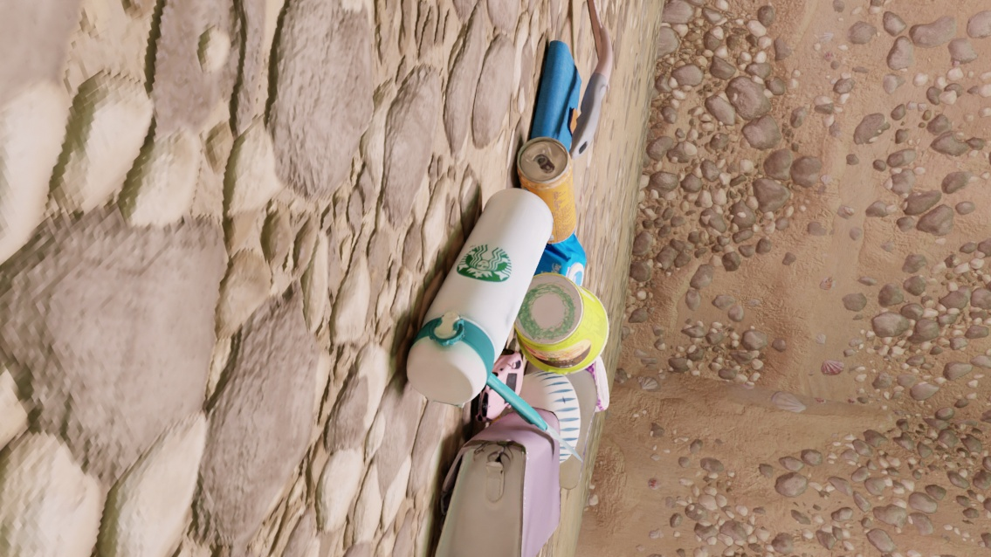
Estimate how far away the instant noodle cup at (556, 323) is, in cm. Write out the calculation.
Opposite edges: (560, 274), (560, 374)
True size across the line of sight ≈ 11.2 cm
Apparent size = 374 − 274 = 100 px
Focal length ≈ 800 px
Distance from the camera = focal length × true size / apparent size = 800 × 11.2 / 100 = 89.6 cm
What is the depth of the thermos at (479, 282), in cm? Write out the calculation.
Opposite edges: (534, 195), (429, 400)
True size across the line of sight ≈ 18.7 cm
Apparent size = √((534 − 429)² + (400 − 195)²) = 230 px
Distance from the camera = focal length × true size / apparent size = 800 × 18.7 / 230 = 65.0 cm
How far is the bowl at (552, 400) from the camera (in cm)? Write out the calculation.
Opposite edges: (528, 374), (582, 460)
True size across the line of sight ≈ 12.4 cm
Apparent size = √((582 − 528)² + (460 − 374)²) = 102 px
Distance from the camera = focal length × true size / apparent size = 800 × 12.4 / 102 = 97.3 cm
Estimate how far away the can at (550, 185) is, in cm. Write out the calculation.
Opposite edges: (541, 136), (551, 243)
True size across the line of sight ≈ 12.0 cm
Apparent size = √((551 − 541)² + (243 − 136)²) = 107 px
Distance from the camera = focal length × true size / apparent size = 800 × 12.0 / 107 = 89.7 cm
